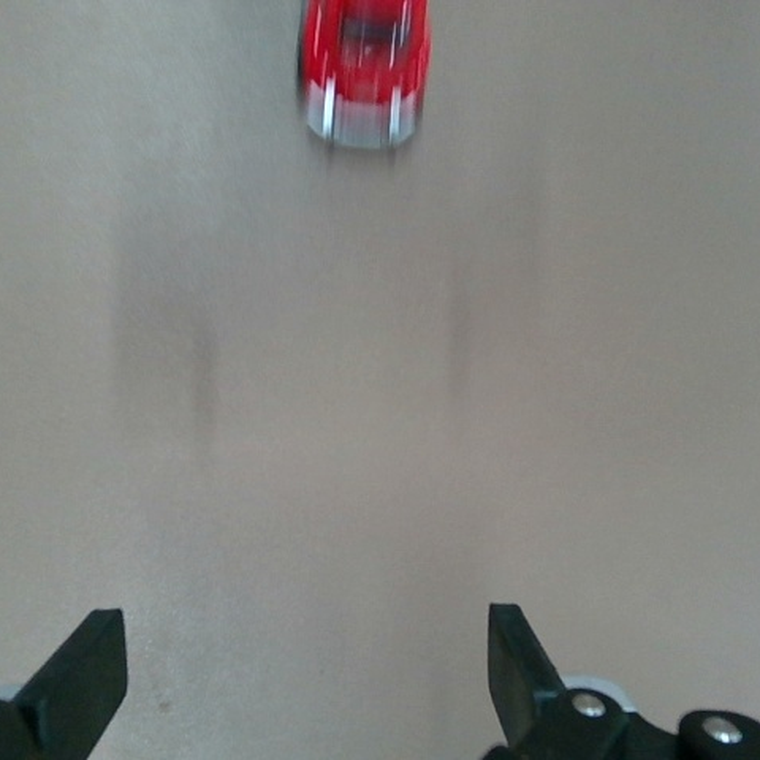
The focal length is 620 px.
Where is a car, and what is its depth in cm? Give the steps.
Location: (363, 48)
Edges: (298, 74), (426, 74)
Apparent size = 426 - 298 = 128 px
True size ≈ 4.5 cm
Distance from the camera = focal length * true size / apparent size = 620 * 4.5 / 128 = 21.8 cm
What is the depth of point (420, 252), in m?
0.24
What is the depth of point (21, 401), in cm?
21.6
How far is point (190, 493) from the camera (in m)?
0.23
